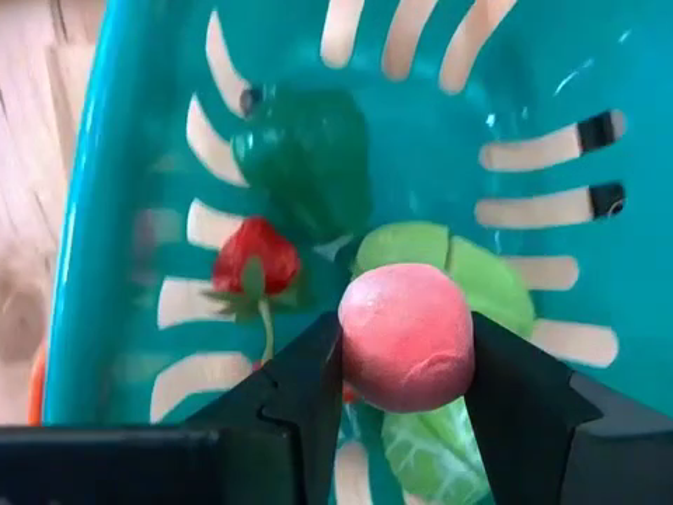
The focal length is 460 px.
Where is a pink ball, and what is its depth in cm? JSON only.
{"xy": [407, 323], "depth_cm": 9.5}
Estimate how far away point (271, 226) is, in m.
0.165
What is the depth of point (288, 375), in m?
0.072
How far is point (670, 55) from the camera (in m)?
0.142
